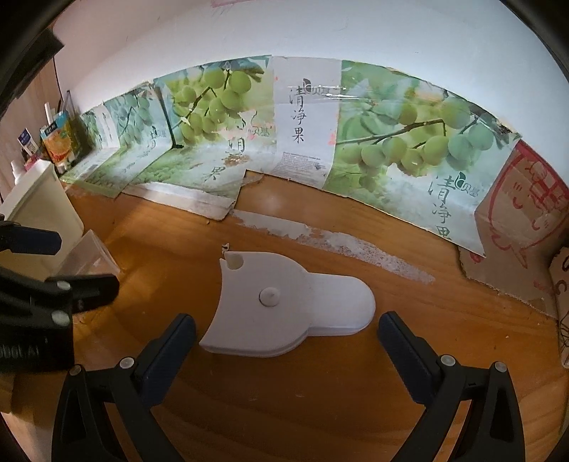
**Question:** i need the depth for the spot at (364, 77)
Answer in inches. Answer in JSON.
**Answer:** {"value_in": 4.7}

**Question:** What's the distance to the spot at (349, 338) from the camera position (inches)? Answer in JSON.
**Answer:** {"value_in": 4.3}

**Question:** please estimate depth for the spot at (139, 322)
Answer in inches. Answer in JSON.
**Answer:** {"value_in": 4.4}

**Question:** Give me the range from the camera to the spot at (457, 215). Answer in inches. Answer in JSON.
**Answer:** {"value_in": 6.3}

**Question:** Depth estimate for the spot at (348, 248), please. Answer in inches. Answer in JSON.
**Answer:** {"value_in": 5.6}

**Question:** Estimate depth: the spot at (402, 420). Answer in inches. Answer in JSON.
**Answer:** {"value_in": 3.1}

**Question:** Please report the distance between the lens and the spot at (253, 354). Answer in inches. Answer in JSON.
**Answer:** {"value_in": 3.6}

